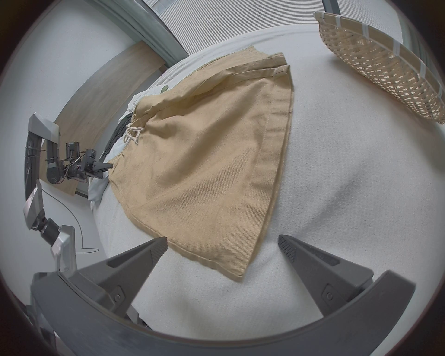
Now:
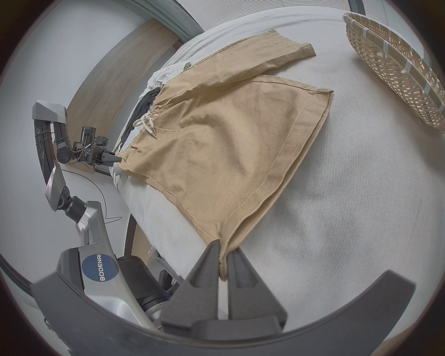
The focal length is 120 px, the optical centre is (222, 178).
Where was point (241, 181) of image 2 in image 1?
[187, 222]
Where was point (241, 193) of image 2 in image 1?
[186, 237]
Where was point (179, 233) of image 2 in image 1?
hidden
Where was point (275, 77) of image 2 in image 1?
[237, 91]
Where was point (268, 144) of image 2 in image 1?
[221, 171]
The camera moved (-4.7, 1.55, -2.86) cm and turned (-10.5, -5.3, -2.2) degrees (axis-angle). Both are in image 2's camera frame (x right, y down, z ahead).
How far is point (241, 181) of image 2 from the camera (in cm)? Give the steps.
Match in image 1: (187, 222)
Lens distortion: small
Corrected for the turn = (187, 222) rotated by (10.5, 5.3, 2.2) degrees = (199, 197)
Disparity in x = 199 - 241 = -42 px
Pixels from centre = 199 - 222 = -23 px
Depth = (focal length * move right - pixels from centre * move ahead) / disparity = (120 * (-4.7) - (-23) * (-2.86)) / (-42) = (-564 - 65.78) / (-42) = -629.78 / (-42) = 15.0 cm
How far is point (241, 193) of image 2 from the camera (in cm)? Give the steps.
Match in image 1: (186, 237)
Lens distortion: too large to triangulate
Estimated depth ~ 14.0 cm
